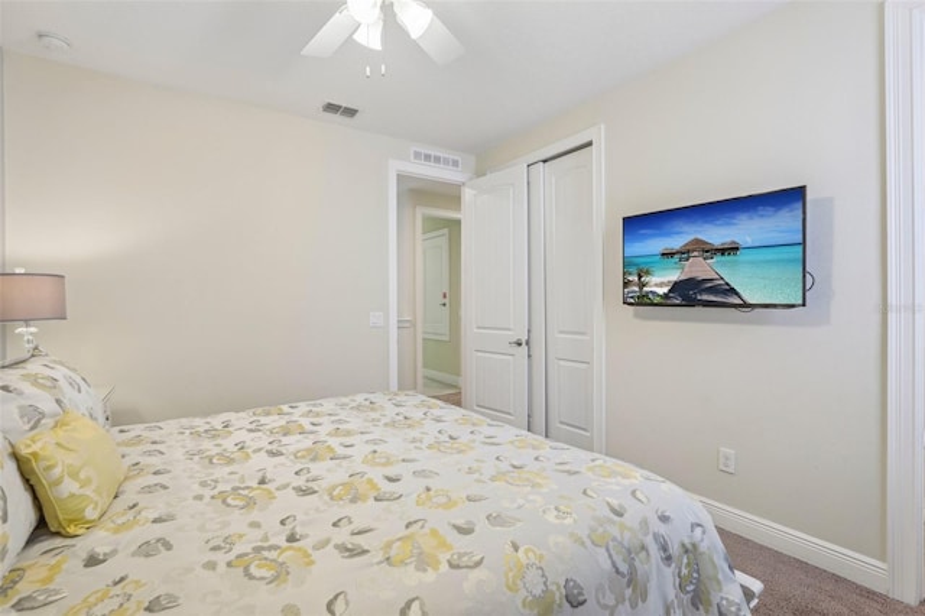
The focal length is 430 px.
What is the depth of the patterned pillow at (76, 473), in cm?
104.1
